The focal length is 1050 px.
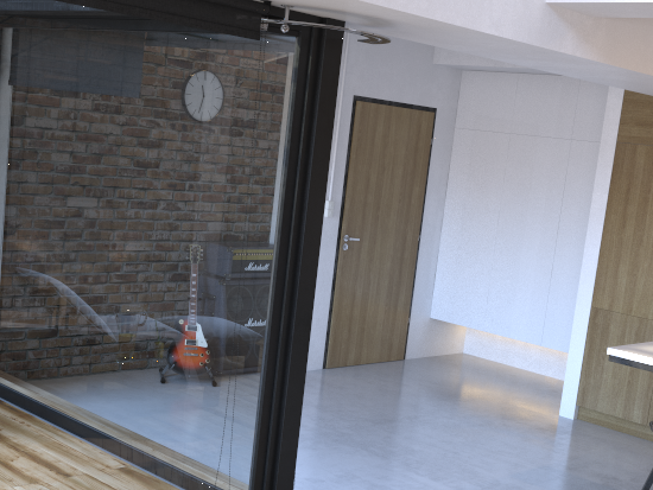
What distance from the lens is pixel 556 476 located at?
6082mm

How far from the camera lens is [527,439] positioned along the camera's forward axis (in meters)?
6.82

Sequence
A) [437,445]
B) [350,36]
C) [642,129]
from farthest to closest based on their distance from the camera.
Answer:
1. [350,36]
2. [642,129]
3. [437,445]

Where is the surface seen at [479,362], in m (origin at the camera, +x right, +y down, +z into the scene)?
(1.34, 1.03, 9.18)

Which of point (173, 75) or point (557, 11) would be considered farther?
point (557, 11)

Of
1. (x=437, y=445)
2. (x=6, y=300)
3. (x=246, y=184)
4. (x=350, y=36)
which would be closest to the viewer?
(x=6, y=300)

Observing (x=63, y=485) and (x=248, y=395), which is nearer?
(x=63, y=485)

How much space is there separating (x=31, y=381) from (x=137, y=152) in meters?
0.90

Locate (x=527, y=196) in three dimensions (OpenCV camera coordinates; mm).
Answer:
(1609, -387, 8425)

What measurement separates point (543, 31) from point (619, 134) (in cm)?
328

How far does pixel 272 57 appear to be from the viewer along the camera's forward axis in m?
4.02

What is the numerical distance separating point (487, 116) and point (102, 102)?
542cm

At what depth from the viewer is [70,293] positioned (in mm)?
3778

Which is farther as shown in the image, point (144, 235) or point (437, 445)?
point (437, 445)

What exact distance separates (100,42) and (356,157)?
453cm

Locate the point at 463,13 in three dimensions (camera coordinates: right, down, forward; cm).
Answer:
(49, -83, 383)

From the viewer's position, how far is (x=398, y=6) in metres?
3.58

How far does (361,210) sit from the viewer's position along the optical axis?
8249 mm

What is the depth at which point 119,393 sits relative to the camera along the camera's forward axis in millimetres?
3917

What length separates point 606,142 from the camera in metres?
7.34

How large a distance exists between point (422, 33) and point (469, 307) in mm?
4842

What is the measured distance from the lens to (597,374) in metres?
7.36

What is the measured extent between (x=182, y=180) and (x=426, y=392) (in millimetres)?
4343
